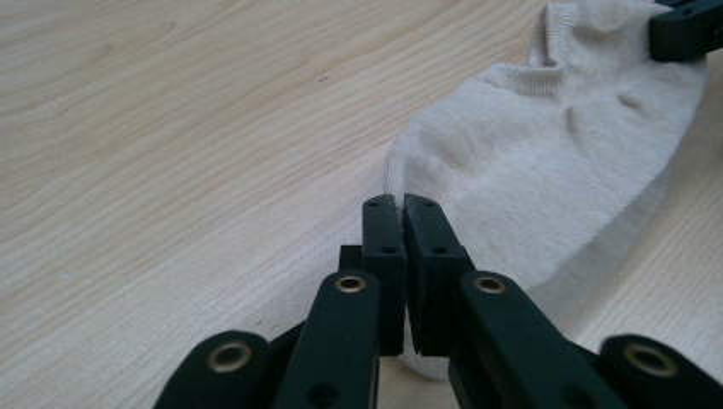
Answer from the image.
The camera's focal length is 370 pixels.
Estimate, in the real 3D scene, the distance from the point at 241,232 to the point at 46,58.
approximately 192 mm
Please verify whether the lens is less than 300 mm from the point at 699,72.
yes
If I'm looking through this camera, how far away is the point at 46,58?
approximately 234 mm
